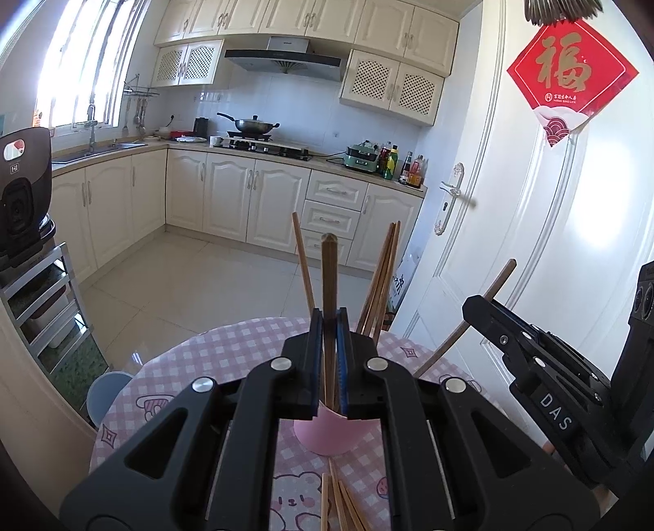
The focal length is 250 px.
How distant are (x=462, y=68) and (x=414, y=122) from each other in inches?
26.87

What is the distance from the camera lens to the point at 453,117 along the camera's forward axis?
4.451 feet

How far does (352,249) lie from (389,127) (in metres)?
1.10

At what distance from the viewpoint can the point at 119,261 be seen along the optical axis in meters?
1.33

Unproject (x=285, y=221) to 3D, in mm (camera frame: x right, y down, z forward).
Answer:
(-315, -225, 1813)

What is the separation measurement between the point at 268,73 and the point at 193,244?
5.285 ft

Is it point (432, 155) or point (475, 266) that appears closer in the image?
point (475, 266)

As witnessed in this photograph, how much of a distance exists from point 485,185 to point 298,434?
0.70 meters

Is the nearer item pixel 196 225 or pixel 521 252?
pixel 521 252

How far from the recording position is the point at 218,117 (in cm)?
195.0

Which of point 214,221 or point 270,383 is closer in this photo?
point 270,383

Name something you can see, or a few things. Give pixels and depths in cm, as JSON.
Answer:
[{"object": "single wooden chopstick", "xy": [328, 278], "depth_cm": 11.6}, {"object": "pink cup", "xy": [327, 435], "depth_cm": 18.3}, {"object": "table", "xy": [213, 360], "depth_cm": 29.0}]

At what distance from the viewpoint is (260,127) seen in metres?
1.75

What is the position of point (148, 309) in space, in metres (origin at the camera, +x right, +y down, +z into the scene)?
(-0.999, 0.317, 1.115)

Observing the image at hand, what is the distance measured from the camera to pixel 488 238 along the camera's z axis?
21.99 inches

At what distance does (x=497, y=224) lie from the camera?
52.9cm

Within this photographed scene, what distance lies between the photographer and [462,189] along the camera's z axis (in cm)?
68.2

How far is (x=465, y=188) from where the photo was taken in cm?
66.6
